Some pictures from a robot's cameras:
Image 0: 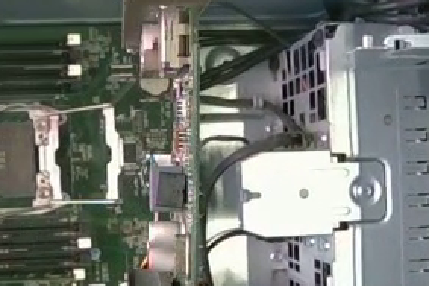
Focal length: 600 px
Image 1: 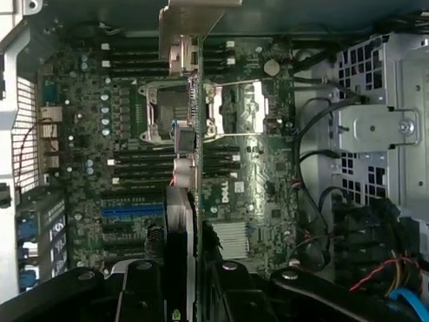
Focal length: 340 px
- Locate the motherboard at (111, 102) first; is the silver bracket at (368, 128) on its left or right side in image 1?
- Right
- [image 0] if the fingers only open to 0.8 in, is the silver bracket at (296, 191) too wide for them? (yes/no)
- Yes
